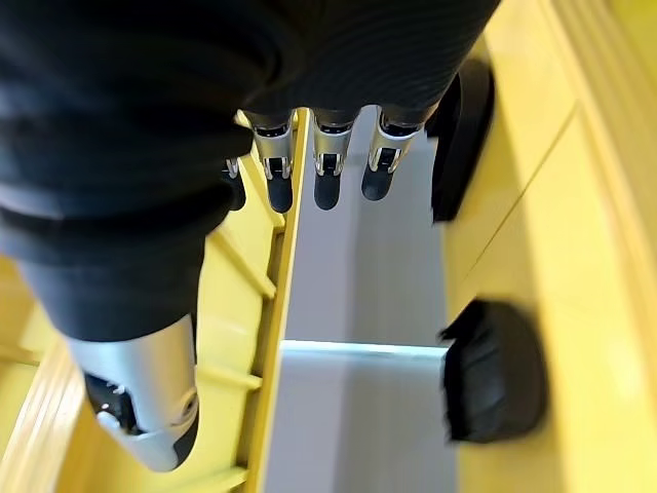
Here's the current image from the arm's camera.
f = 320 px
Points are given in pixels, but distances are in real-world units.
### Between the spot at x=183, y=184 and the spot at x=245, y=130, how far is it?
1.8 centimetres

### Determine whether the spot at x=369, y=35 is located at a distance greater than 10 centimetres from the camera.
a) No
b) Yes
a) No

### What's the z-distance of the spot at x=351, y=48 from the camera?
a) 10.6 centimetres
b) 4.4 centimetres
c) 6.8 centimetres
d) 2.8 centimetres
c) 6.8 centimetres

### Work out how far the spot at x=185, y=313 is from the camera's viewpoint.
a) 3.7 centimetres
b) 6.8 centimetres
b) 6.8 centimetres

